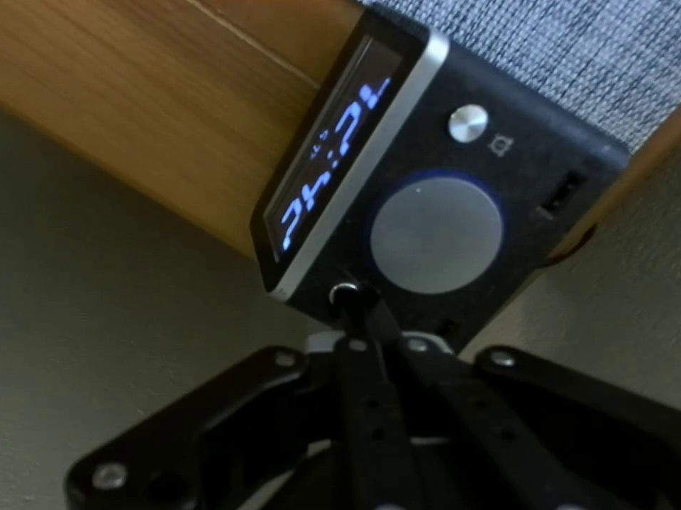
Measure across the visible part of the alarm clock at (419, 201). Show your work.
Actual span ≈ 10.0 cm
Endpoints: (298, 130), (533, 269)
Apparent span = √((533 - 298)² + (269 - 130)²) = 273 px
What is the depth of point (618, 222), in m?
0.313
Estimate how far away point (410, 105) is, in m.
0.148
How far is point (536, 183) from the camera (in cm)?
15.3
